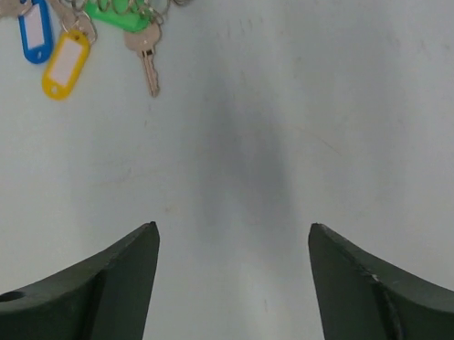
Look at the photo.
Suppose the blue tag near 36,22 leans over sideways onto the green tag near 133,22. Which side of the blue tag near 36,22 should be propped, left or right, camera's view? right
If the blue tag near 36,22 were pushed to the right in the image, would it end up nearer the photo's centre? yes
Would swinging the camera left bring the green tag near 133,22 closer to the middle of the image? yes
